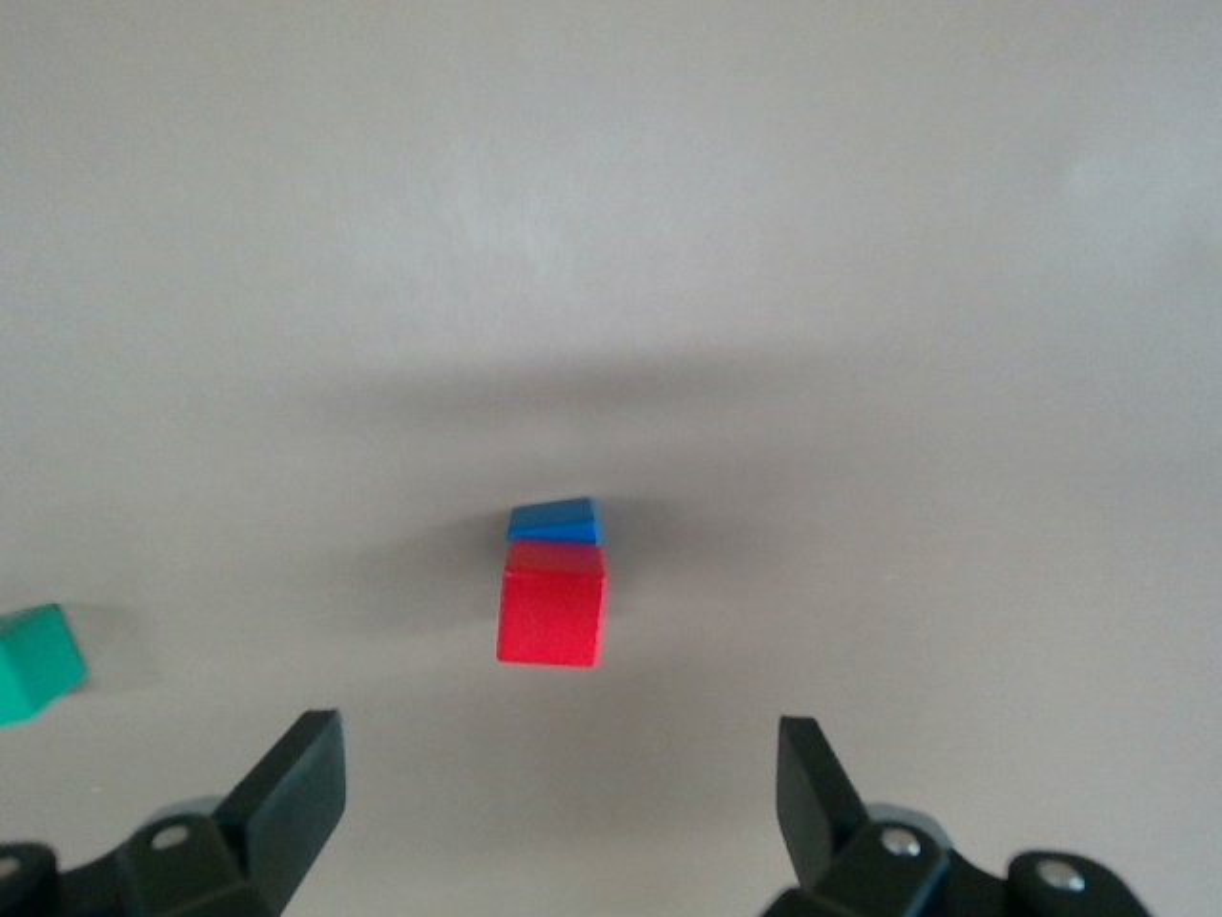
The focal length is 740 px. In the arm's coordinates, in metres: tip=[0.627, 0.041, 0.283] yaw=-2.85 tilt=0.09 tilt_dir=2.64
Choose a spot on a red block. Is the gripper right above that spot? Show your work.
Red block: pixel (554, 583)
Going straight down, the gripper lands at: (561, 475)
Offset right in the image: about -0.004 m
Offset up in the image: about -0.032 m
Image right, in the arm's axes = (cos(yaw), sin(yaw)) = (cos(-2.85), sin(-2.85)) = (-0.958, -0.287)
Image up, in the arm's axes = (-sin(yaw), cos(yaw)) = (0.287, -0.958)
Move = offset right * image right + offset up * image up = -0.004 * (-0.958, -0.287) + (-0.032) * (0.287, -0.958) = (-0.005, 0.032) m
Goal = tip + move = (0.627, 0.041) + (-0.005, 0.032) = (0.622, 0.073) m
Length of the move = sqrt((-0.005)^2 + 0.032^2) = 0.032 m
Lined up (within 0.02 m)? 0.032 >= 0.02, so no
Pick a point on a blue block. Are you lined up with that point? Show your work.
Blue block: pixel (566, 520)
Going straight down, the gripper lands at: (561, 475)
Offset right in the image: about 0.002 m
Offset up in the image: about -0.017 m
Image right, in the arm's axes = (cos(yaw), sin(yaw)) = (cos(-2.85), sin(-2.85)) = (-0.958, -0.287)
Image up, in the arm's axes = (-sin(yaw), cos(yaw)) = (0.287, -0.958)
Move = offset right * image right + offset up * image up = 0.002 * (-0.958, -0.287) + (-0.017) * (0.287, -0.958) = (-0.007, 0.016) m
Goal = tip + move = (0.627, 0.041) + (-0.007, 0.016) = (0.620, 0.057) m
Length of the move = sqrt((-0.007)^2 + 0.016^2) = 0.017 m
Lined up (within 0.02 m)? 0.017 < 0.02, so yes
